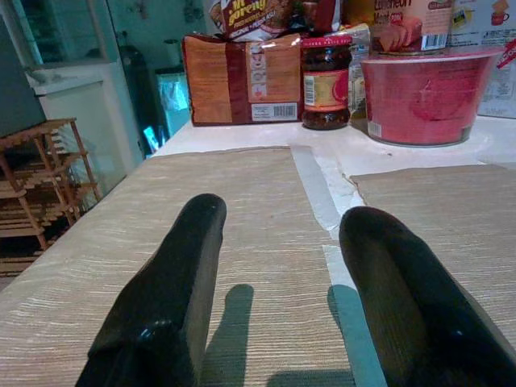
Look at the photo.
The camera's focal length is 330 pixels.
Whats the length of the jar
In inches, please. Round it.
4 in.
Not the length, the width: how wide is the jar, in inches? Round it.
2 in.
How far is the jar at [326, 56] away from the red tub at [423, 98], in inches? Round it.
5 in.
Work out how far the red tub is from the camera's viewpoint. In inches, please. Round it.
12 in.
